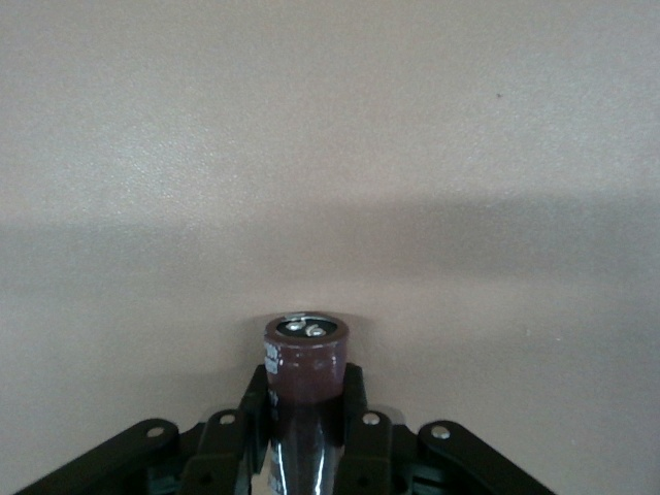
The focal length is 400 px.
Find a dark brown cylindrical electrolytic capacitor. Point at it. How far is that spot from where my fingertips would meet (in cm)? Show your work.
Where the fingertips would meet: at (308, 403), depth ≈ 16.4 cm
Dark brown cylindrical electrolytic capacitor: at (305, 342), depth ≈ 12.5 cm
Ahead = object depth − fingertip depth = 12.5 − 16.4 = -3.9 cm
Right of the fingertips ≈ 0.2 cm
Down from the fingertips ≈ -3.4 cm
Distance = √(ahead² + right² + down²) = √((-3.9)² + 0.2² + (-3.4)²) = 5.2 cm
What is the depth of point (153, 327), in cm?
16.1
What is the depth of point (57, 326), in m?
0.162
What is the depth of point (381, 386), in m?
0.161
